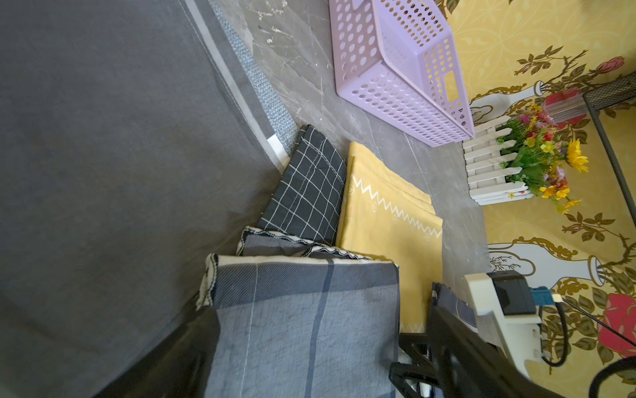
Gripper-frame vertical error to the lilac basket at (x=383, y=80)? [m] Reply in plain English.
The TCP, moving up or down in the gripper's own frame to center on the lilac basket at (x=383, y=80), needs to go 0.080 meters up.
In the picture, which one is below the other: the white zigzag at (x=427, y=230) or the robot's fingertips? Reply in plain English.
The robot's fingertips appear below the white zigzag at (x=427, y=230) in the picture.
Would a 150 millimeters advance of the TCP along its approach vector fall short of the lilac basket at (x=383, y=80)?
yes
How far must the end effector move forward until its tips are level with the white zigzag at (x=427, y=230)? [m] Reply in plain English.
The white zigzag at (x=427, y=230) lies ahead of the gripper tips, along the gripper axis, by 0.237 meters.
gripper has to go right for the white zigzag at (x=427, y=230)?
yes
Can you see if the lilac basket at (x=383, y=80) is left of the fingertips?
no
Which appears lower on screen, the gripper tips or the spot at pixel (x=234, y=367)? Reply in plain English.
The spot at pixel (x=234, y=367) is lower in the camera image.
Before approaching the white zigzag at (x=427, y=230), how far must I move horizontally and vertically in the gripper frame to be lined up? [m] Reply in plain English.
The in-plane displacement from the gripper axis to the white zigzag at (x=427, y=230) amounts to 0.177 meters right and 0.127 meters down.
